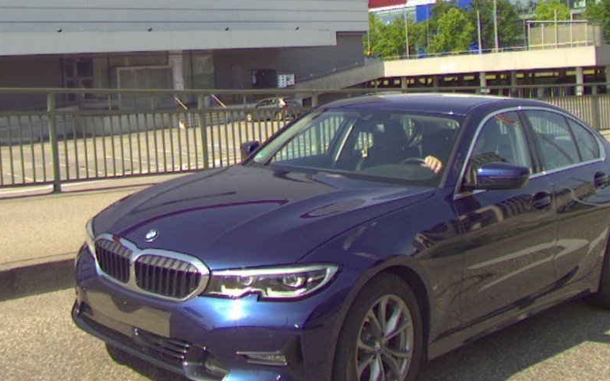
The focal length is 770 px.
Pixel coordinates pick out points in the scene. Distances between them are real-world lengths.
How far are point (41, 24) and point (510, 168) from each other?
44.4 meters

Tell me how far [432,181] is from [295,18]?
5828 cm

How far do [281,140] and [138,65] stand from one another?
4586 centimetres

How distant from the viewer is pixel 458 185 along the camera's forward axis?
4462 millimetres

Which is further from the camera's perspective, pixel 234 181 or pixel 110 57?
pixel 110 57

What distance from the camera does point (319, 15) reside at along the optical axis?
63176 mm

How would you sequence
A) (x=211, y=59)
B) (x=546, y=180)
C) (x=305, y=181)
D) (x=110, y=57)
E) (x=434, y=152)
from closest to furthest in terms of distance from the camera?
(x=305, y=181), (x=546, y=180), (x=434, y=152), (x=110, y=57), (x=211, y=59)

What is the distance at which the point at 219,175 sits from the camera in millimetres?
4751

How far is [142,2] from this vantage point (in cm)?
4996

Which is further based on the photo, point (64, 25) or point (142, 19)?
point (142, 19)

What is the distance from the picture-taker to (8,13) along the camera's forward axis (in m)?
42.7

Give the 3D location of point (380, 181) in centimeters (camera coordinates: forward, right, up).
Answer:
(456, 41, 5)

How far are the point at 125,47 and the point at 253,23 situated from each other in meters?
16.3

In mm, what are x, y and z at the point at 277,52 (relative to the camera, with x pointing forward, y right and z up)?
(60748, -2116, 10360)

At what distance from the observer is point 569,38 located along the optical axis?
58084 mm

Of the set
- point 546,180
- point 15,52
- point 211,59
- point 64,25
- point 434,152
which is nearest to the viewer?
point 546,180

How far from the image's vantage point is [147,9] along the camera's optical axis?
1982 inches

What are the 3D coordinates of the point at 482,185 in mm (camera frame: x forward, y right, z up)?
(4531, 938, 37)

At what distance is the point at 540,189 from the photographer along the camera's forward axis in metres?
4.93

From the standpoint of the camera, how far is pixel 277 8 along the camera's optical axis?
59518 mm

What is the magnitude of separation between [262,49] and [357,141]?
5462 cm

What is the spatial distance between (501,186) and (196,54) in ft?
169

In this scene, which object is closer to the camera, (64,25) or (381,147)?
(381,147)
